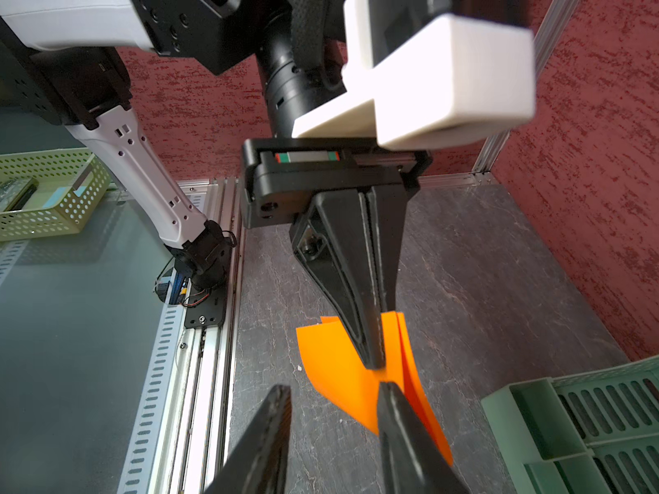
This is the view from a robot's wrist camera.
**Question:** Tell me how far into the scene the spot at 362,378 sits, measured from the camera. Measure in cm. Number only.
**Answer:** 14.8

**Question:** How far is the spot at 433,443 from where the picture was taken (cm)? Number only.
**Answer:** 7.1

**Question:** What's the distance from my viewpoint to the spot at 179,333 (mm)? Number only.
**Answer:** 515

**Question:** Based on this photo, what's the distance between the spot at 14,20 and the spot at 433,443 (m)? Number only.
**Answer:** 0.411

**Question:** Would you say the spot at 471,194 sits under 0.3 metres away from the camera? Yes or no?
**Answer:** No.

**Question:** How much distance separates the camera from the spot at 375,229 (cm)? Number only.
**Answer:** 12.9

